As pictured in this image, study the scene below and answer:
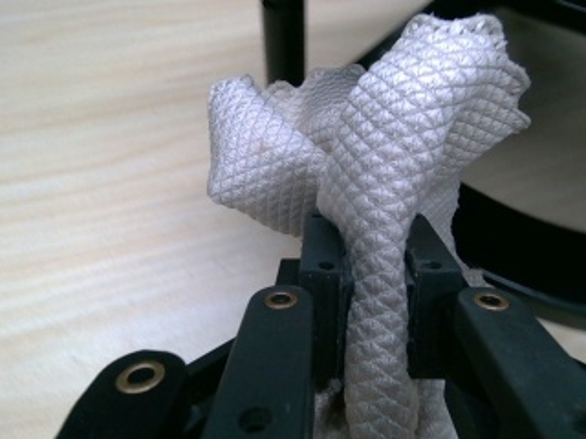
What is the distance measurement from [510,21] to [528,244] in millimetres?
192

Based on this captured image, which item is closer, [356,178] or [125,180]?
[356,178]

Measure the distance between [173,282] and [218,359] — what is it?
9.6 cm

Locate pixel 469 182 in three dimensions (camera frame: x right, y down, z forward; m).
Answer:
(0.086, -0.018, 0.185)

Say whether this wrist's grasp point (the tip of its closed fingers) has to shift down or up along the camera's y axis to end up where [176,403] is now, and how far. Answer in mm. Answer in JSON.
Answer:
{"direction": "down", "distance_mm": 18}

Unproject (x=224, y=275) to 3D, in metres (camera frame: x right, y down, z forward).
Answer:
(-0.027, 0.022, 0.161)

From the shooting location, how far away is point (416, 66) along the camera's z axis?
0.272 feet

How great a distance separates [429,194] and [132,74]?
0.202 m

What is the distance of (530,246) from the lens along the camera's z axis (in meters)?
0.162

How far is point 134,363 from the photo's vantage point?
0.063 m

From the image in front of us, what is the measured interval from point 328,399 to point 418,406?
1.9cm

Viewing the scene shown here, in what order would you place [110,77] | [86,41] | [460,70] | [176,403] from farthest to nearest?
[86,41] > [110,77] > [460,70] > [176,403]

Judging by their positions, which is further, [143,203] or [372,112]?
[143,203]

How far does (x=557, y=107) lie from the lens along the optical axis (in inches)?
8.48

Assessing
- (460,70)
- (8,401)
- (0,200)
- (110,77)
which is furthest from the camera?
(110,77)

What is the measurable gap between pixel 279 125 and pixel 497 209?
0.395 feet

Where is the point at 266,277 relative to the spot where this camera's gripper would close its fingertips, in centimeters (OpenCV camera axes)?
(-3.0, 1.5, 4.8)

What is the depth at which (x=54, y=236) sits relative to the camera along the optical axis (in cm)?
17.5

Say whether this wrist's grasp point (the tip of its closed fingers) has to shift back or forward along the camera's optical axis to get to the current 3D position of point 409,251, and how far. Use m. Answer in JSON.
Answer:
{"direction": "back", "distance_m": 0.029}

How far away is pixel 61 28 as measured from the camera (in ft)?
0.882

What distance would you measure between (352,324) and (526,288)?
0.345 ft

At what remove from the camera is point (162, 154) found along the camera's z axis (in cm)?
20.1

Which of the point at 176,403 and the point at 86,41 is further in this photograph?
the point at 86,41

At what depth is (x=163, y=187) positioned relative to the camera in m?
0.188

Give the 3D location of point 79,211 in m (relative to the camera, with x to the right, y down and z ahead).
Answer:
(-0.093, -0.004, 0.182)

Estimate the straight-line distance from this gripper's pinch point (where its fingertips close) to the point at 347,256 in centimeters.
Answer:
2.7

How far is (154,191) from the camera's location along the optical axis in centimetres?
18.7
